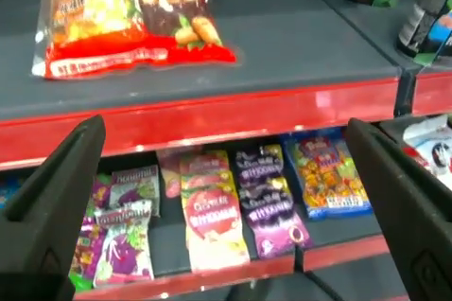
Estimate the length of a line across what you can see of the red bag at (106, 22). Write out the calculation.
Physical size ≈ 16.5 cm
Edge pixels: (39, 22), (214, 22)
Size in pixels = 214 − 39 = 175 px
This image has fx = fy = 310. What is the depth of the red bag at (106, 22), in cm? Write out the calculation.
Distance = focal length × physical size / size in pixels = 310 × 16.5 / 175 = 29.2 cm
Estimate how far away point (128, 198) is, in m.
0.664
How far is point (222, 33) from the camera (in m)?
0.342
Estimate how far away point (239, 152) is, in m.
0.746
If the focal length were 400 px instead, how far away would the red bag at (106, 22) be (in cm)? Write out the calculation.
Distance = focal length × physical size / size in pixels = 400 × 16.5 / 175 = 37.7 cm
